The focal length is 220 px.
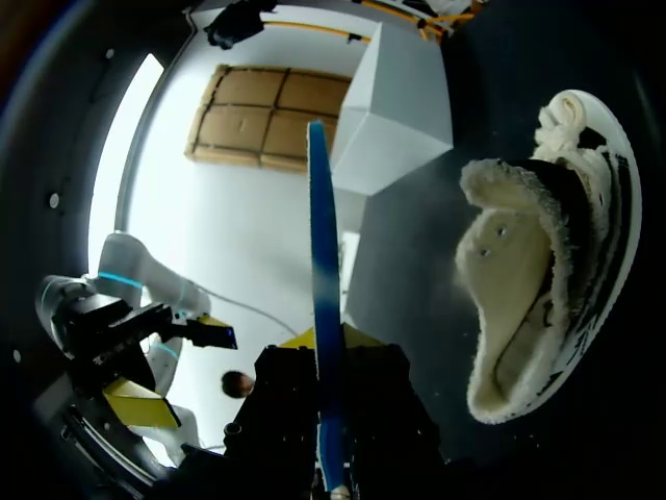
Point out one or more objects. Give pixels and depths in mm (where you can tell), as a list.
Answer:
- white shoe (541, 260)
- insole (325, 292): 75 mm

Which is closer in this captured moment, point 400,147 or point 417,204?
point 400,147

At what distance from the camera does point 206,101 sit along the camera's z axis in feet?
3.773

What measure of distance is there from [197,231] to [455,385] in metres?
1.645

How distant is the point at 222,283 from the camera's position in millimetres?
1427

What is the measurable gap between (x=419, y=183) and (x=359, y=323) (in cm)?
37.3

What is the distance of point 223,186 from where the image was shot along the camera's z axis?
136.4 centimetres

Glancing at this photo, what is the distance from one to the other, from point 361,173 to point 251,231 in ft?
3.714

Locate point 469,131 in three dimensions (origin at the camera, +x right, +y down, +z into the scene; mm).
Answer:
(192, -162, 237)

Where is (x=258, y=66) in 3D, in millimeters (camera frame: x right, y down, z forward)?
(-565, -1352, 1170)

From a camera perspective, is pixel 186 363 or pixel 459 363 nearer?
pixel 459 363

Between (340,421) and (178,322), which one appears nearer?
(340,421)

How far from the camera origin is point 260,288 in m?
1.473

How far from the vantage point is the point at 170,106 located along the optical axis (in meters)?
1.200

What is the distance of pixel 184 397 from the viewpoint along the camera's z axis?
52.03 inches

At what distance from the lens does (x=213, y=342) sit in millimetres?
147

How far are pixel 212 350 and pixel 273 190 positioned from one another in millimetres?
1265

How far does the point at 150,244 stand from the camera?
1308 mm
